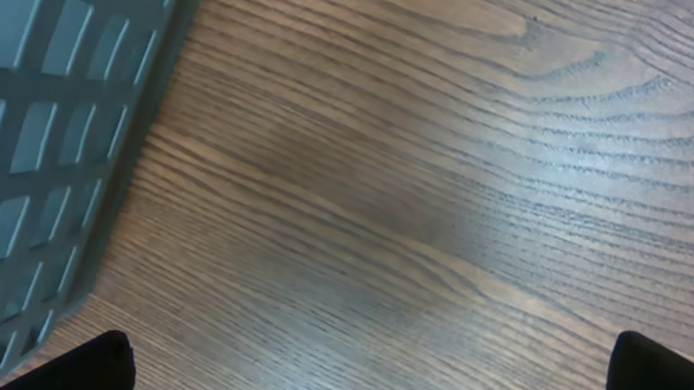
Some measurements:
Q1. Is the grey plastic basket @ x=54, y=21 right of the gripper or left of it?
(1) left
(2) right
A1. (1) left

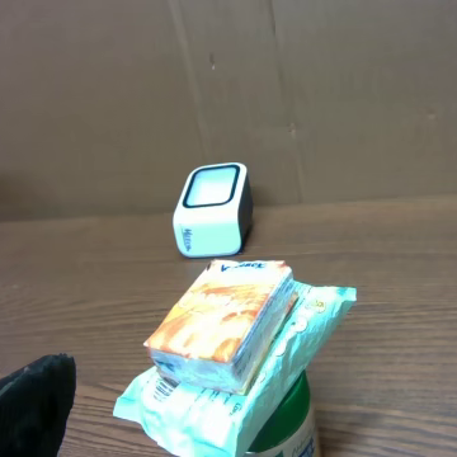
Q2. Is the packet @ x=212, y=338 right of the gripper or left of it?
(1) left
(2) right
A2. (1) left

